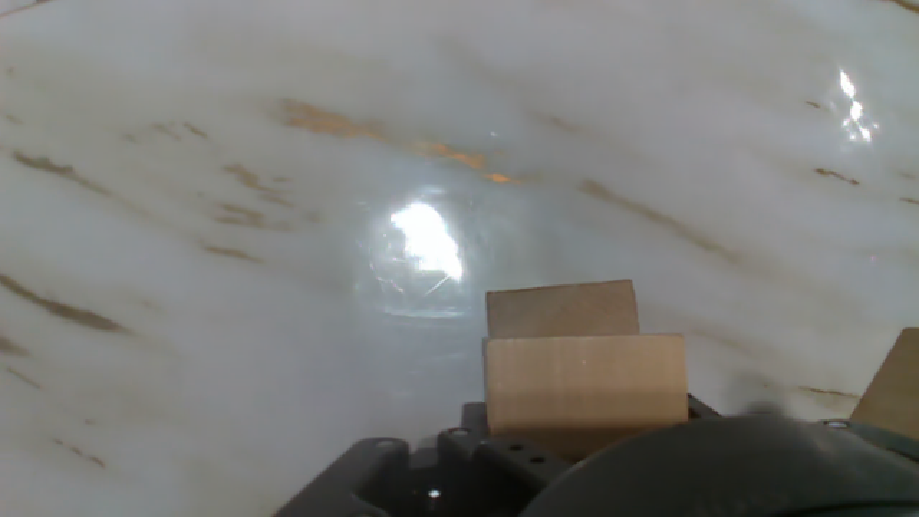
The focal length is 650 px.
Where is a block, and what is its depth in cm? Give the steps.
Location: (585, 309)
Edges: (489, 313), (635, 306)
Apparent span = sqrt((635 - 489)**2 + (313 - 306)**2) = 146 px
Real span ~ 5.6 cm
Distance = focal length * real span / apparent span = 650 * 5.6 / 146 = 24.9 cm
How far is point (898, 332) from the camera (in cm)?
31.0
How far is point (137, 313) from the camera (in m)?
0.31
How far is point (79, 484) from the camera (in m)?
0.30
